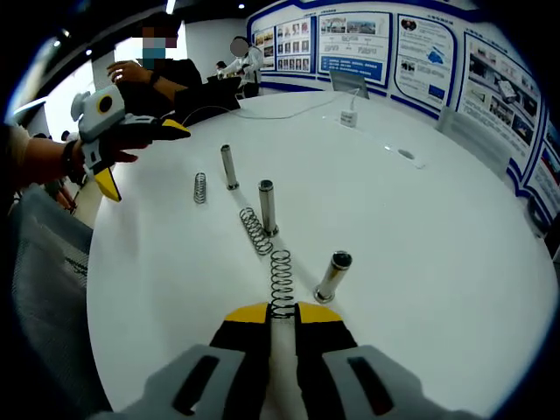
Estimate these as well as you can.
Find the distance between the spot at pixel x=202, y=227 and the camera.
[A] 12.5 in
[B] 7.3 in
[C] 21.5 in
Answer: [B]
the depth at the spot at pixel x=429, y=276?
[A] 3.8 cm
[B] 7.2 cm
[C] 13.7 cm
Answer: [C]
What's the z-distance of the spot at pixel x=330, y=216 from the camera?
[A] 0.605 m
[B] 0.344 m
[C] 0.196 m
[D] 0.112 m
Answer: [C]
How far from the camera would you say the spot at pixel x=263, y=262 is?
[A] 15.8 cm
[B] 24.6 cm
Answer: [A]
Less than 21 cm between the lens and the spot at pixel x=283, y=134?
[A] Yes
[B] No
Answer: [B]
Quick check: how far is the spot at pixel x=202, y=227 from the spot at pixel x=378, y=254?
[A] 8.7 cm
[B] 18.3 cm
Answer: [B]
